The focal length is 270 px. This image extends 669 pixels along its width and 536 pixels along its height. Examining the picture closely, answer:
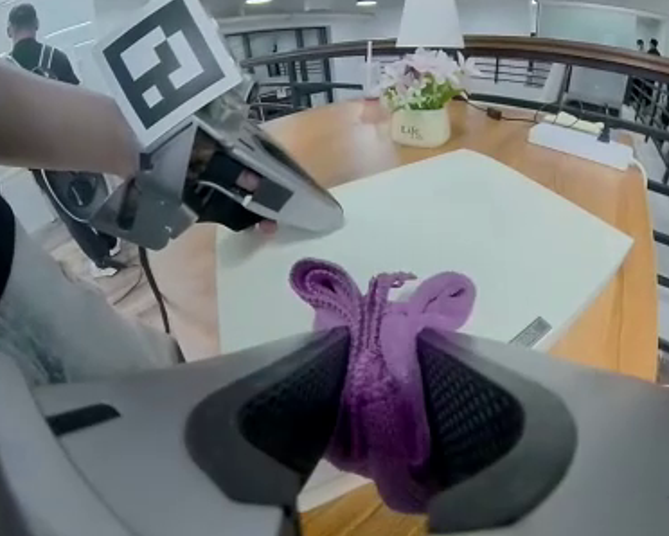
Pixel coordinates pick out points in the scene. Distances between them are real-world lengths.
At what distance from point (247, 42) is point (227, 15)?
79.3 centimetres

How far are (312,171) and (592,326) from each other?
464 mm

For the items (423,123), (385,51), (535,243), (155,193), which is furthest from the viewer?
(385,51)

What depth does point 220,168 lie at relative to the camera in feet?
0.533

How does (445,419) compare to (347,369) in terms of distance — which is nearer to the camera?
(445,419)

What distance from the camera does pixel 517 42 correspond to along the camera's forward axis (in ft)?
1.924

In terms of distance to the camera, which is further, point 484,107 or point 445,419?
point 484,107

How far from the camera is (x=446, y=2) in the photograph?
0.499 m

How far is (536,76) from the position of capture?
3.964 m

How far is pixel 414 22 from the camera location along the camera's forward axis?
56.7 cm

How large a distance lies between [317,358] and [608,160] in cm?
61.9

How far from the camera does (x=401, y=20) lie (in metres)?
0.603

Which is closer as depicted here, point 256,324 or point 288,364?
point 288,364

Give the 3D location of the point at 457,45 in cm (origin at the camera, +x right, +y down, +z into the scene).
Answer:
(35.2, -64.8, 57.7)

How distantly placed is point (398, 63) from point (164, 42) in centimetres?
45.2

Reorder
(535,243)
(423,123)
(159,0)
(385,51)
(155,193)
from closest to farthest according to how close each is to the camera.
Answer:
(159,0)
(155,193)
(535,243)
(423,123)
(385,51)

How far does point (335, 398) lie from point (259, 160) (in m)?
0.138

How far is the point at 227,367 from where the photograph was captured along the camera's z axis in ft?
0.269

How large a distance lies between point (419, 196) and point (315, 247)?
0.118 metres

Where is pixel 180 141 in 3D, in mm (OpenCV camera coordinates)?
(-85, -63, 129)

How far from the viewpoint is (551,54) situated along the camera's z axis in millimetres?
531

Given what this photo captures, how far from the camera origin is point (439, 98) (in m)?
0.429

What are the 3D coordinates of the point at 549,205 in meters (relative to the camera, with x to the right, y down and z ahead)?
(0.206, -0.051, 0.209)
